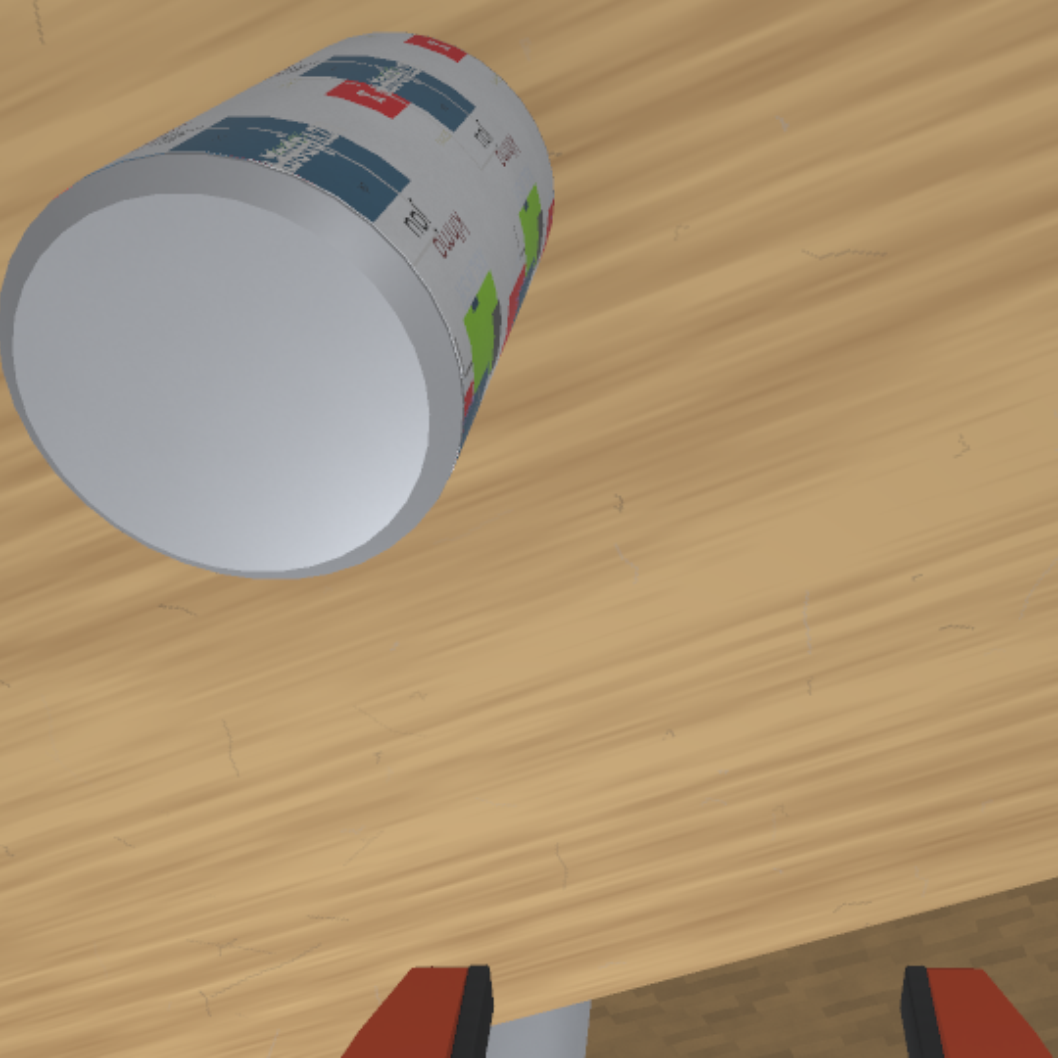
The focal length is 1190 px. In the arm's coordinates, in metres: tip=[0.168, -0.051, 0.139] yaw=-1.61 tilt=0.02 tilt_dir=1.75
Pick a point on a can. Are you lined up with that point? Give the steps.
Can: pixel (283, 308)
Spot straight below the gripper: (707, 382)
Error right in the image ≈ -0.057 m
Error up in the image ≈ 0.062 m
Image right, in the arm's axes = (cos(yaw), sin(yaw)) = (cos(-1.61), sin(-1.61)) = (-0.039, -0.999)
Image up, in the arm's axes = (-sin(yaw), cos(yaw)) = (0.999, -0.039)
Move = error right × image right + error up × image up = -0.057 × (-0.039, -0.999) + 0.062 × (0.999, -0.039) = (0.064, 0.055) m
Target = tip + move = (0.168, -0.051) + (0.064, 0.055) = (0.232, 0.004) m
Distance to move = √(0.064² + 0.055²) = 0.084 m
Lined up (within 0.02 m)? 0.084 ≥ 0.02, so no
